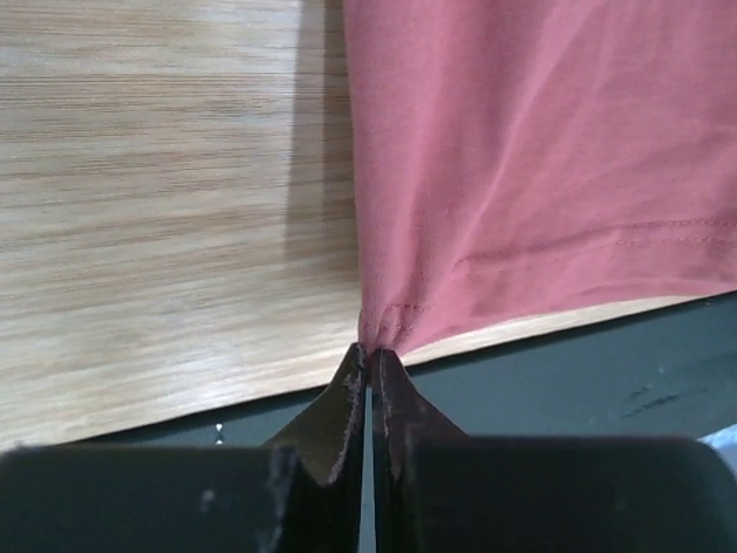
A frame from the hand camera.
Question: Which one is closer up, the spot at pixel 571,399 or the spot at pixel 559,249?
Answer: spot at pixel 559,249

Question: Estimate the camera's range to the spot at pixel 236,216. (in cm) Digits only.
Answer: 14.3

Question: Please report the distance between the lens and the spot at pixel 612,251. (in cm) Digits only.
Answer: 19.3

